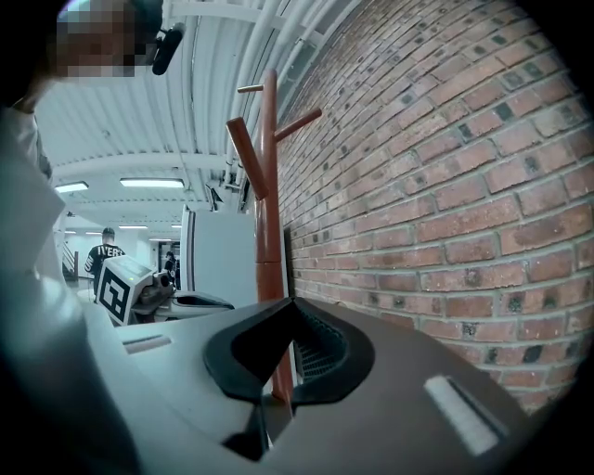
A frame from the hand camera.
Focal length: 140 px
Q1. Find the distance between the spot at (425,215) and the camera. Measure in centimetres. Roughly is fine. Leave out the unit.
A1. 25

Q2. For this image, determine the depth of the spot at (408,247). Measure in centimetres. Roughly is fine. Leave out the unit.
A2. 29

Q3. how far away is the spot at (213,176) from the camera in this shot
Measure in centimetres. Roughly is fine. Leave out the unit.
A3. 247

Q4. How much further away from here is the spot at (223,113) than the spot at (360,225) in centimetres? Roughly is fine. Leave out the unit.
A4. 82

